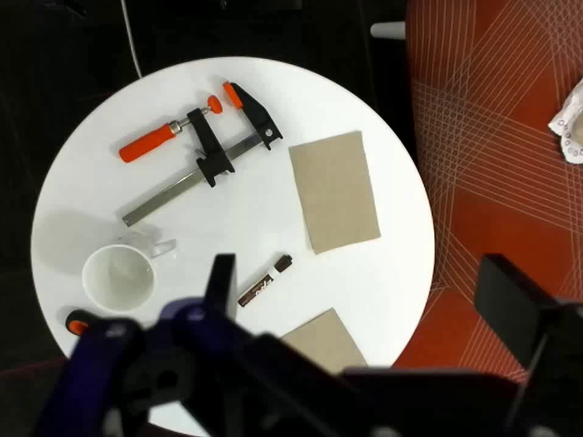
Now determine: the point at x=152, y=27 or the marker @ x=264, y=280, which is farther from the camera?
the point at x=152, y=27
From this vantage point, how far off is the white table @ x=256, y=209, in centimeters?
65.7 cm
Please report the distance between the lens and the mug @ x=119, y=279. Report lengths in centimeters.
61.4 cm
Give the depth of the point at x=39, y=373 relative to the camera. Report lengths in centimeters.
146.9 cm
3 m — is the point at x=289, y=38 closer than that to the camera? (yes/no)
yes
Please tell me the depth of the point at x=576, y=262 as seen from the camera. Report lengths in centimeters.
110.0 cm
